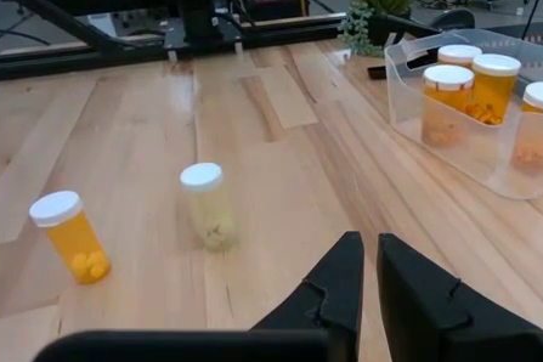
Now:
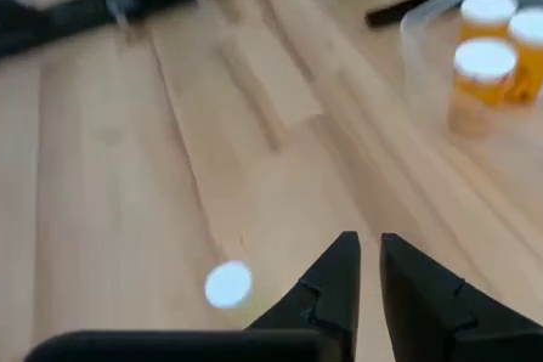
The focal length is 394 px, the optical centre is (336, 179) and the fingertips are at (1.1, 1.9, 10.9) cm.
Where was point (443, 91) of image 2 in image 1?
[419, 110]
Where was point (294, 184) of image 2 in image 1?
[280, 163]
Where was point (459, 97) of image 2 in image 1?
[426, 102]
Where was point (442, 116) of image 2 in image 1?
[417, 132]
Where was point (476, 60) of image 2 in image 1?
[442, 74]
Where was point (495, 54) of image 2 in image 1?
[457, 71]
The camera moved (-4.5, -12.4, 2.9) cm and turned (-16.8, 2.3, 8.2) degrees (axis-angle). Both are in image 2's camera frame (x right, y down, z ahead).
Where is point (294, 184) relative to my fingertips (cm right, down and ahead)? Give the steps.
Match in image 1: (280, 163)
Lens distortion: small
With the camera's turn undone = (280, 163) rotated by (16.8, -2.3, -8.2) degrees = (250, 52)
Disparity in y = 52 - 184 = -132 px
Pixels from centre = 52 - 179 = -127 px
Depth = (focal length * move down - pixels from centre * move ahead) / disparity = (394 * (-12.4) - (-127) * 2.9) / (-132) = (-4885.6 - (-368.3)) / (-132) = -4517.3 / (-132) = 34.2 cm
Right of the camera = (x - centre x) * depth / focal length = (294 - 336) * 34.2 / 394 = -3.6 cm
Down from the camera = (y - centre y) * depth / focal length = (184 - 179) * 34.2 / 394 = 0.4 cm
From the fingertips = (right, down, depth) - fingertips = (-3.6, 0.4, 34.2) - (1.1, 1.9, 10.9) = (-4.7, -1.5, 23.3) cm
Between the fingers? no
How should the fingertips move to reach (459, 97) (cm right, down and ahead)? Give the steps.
Match in image 1: (426, 102)
Lens distortion: small
With the camera's turn undone = (426, 102) rotated by (16.8, -2.3, -8.2) degrees = (397, -41)
Disparity in y = -41 - 97 = -138 px
Pixels from centre = -41 - 179 = -220 px
Depth = (focal length * move down - pixels from centre * move ahead) / disparity = (394 * (-12.4) - (-220) * 2.9) / (-138) = (-4885.6 - (-638)) / (-138) = -4247.6 / (-138) = 30.8 cm
Right of the camera = (x - centre x) * depth / focal length = (459 - 336) * 30.8 / 394 = 9.6 cm
Down from the camera = (y - centre y) * depth / focal length = (97 - 179) * 30.8 / 394 = -6.4 cm
From the fingertips = (right, down, depth) - fingertips = (9.6, -6.4, 30.8) - (1.1, 1.9, 10.9) = (8.5, -8.3, 19.9) cm
Between the fingers? no
